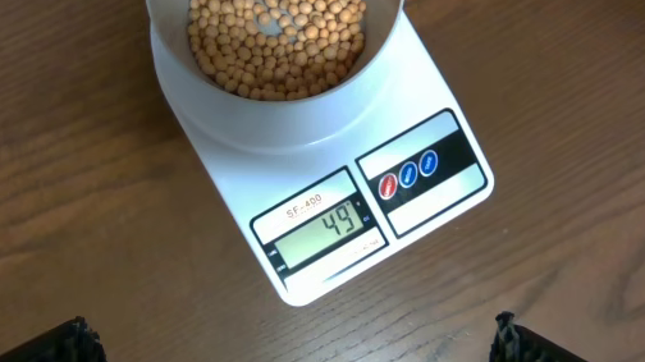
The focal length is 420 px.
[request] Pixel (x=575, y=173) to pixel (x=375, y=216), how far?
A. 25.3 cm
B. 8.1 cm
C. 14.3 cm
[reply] C
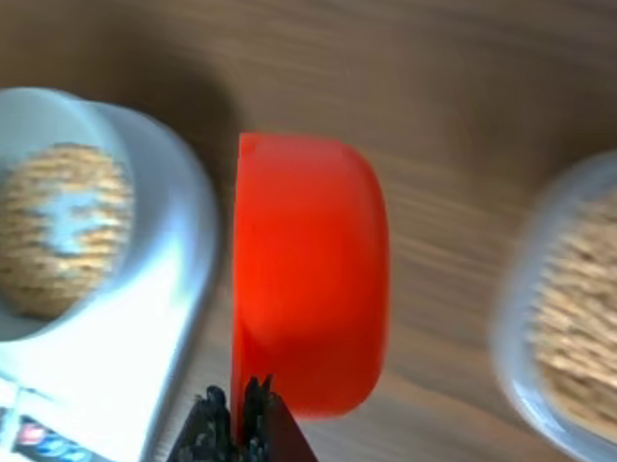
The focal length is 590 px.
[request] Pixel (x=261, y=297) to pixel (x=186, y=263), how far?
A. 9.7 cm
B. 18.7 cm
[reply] B
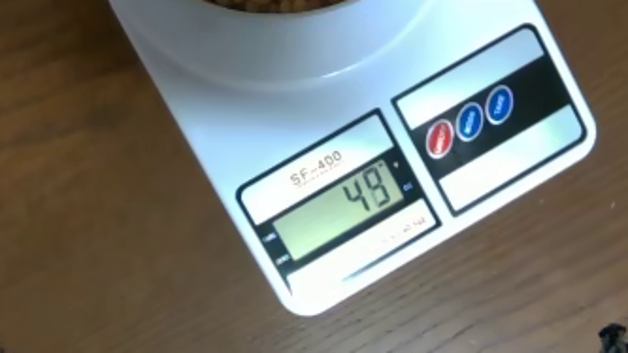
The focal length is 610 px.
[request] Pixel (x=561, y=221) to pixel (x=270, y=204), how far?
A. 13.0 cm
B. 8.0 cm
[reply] A
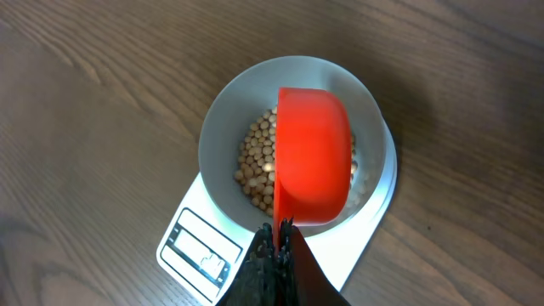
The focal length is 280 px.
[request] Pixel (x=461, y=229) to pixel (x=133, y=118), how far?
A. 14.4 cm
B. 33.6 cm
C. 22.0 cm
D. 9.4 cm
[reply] B
